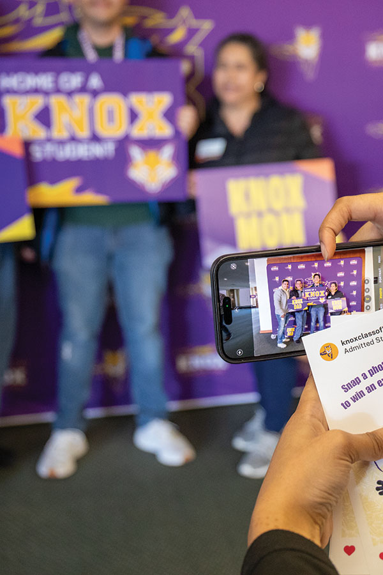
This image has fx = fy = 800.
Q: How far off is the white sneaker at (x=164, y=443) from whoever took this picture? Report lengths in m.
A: It's roughly 2.83 metres from the lens.
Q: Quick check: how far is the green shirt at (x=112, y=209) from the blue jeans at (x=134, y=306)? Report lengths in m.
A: approx 0.36 metres
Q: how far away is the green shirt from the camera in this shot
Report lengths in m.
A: Around 2.85 metres.
